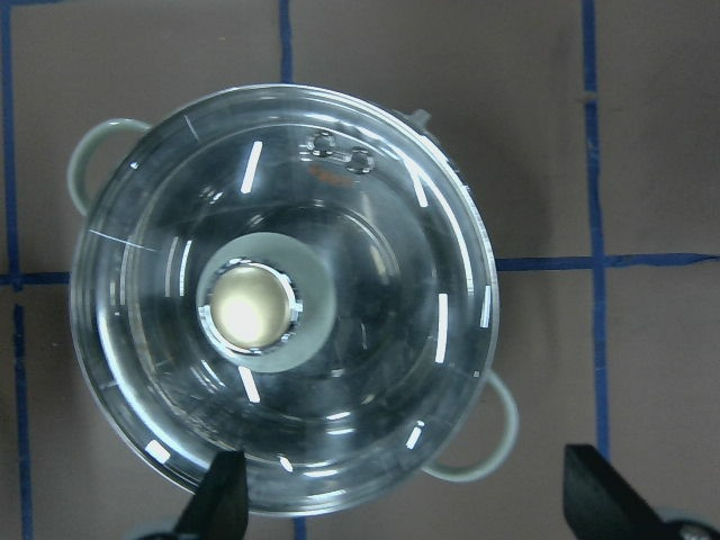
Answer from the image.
Query: What planar nudge makes the fingers point straight at the lid @ (284, 293) (millimeters)?
Result: left: 47, then up: 39
Query: How far in front of the tool tip does the lid @ (284, 293) sit along the gripper's pointing direction, ignoring sideways offset (millimeters)? Leave out the unit.
Result: 76
